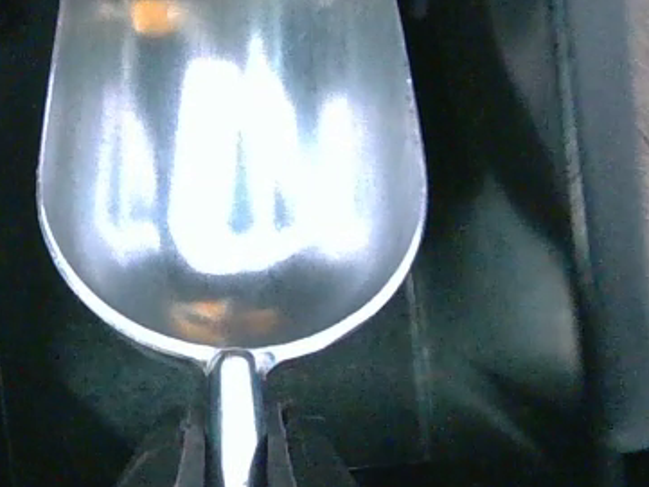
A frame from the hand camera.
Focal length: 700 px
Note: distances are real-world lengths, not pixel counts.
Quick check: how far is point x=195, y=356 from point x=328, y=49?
~0.06 meters.
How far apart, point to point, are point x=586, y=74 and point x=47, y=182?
~0.08 meters.
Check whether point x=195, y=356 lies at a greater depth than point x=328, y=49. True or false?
False.
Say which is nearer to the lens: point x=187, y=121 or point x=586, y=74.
Point x=586, y=74.
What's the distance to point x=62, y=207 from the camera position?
~0.10 meters.
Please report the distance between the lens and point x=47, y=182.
~0.10 meters.
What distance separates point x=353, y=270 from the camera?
~0.11 meters.
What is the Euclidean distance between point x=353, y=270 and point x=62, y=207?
~0.05 meters.
